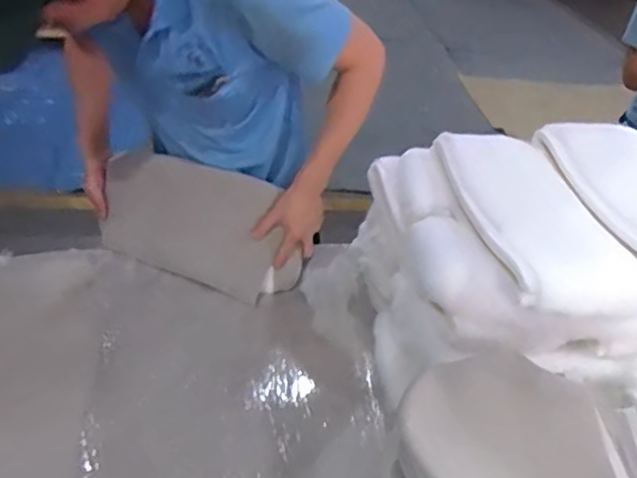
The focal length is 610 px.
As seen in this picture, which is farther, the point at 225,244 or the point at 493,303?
the point at 225,244

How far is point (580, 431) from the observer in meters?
0.715

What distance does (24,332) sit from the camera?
3.586ft

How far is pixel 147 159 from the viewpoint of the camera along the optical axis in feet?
3.948

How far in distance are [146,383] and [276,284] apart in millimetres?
314

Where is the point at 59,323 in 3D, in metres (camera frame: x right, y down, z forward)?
(-0.460, 0.149, 1.099)

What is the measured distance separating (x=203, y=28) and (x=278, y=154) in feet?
1.057

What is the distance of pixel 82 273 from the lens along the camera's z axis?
1194 mm

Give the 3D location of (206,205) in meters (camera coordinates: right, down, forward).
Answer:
(-0.213, -0.065, 1.171)

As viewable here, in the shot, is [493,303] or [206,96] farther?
[206,96]

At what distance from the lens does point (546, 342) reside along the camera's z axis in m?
0.870

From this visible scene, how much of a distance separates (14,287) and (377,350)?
0.686 metres

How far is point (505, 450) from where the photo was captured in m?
0.698

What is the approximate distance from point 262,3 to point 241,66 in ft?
0.420

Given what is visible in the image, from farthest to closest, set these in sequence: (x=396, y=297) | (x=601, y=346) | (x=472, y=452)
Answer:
(x=396, y=297) > (x=601, y=346) > (x=472, y=452)

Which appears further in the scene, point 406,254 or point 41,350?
point 41,350

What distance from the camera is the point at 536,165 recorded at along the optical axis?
3.275ft

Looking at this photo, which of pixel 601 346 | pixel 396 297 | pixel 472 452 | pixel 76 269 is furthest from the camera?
pixel 76 269

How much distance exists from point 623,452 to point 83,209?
2422mm

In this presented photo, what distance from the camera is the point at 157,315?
3.666 ft

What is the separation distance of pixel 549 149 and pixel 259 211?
0.539m

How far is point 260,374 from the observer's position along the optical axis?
101.0 centimetres

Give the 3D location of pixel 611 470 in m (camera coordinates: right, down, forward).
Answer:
(0.348, 0.275, 0.708)
